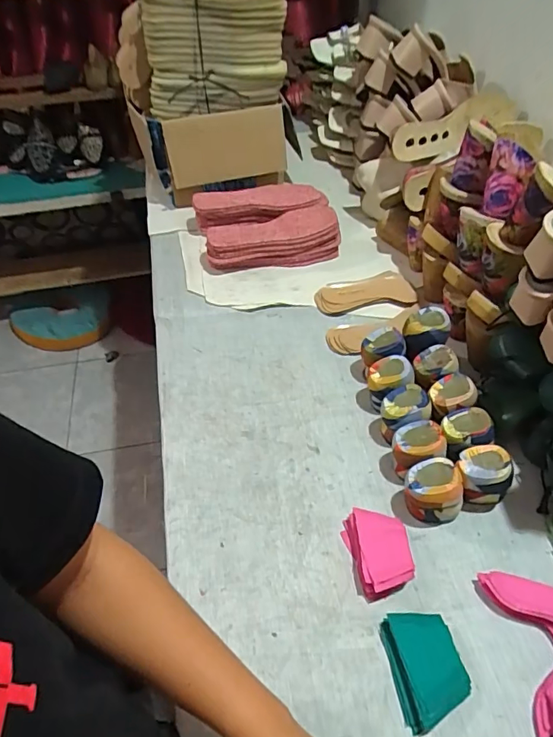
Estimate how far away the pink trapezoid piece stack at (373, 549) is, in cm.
52.2
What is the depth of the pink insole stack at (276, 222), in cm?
89.8
